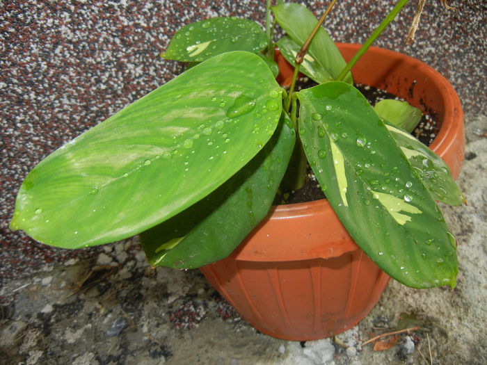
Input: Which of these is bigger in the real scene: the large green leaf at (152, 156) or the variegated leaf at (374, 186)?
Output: I'd go with the large green leaf.
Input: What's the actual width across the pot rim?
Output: Something like 0.194 metres.
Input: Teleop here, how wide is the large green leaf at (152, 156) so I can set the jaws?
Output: I'd say 0.068 metres.
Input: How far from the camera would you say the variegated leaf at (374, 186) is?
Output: It's about 0.351 metres away.
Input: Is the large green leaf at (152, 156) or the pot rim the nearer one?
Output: Closer: the large green leaf
